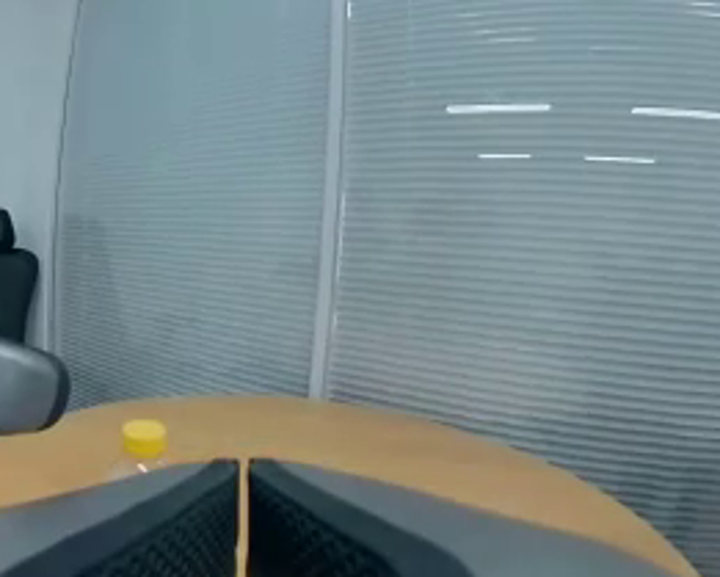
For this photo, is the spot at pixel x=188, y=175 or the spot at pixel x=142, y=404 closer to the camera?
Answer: The spot at pixel x=142, y=404
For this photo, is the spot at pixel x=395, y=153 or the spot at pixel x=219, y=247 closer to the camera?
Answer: The spot at pixel x=395, y=153
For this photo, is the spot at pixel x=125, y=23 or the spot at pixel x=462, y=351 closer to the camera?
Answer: The spot at pixel x=462, y=351
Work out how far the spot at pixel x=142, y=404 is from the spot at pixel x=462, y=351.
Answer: Approximately 0.686 m
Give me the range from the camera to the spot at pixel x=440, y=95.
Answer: Approximately 0.889 m
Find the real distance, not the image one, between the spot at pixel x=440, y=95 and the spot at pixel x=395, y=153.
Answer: Approximately 0.162 m
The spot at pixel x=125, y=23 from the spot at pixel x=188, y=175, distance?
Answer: Approximately 0.670 m
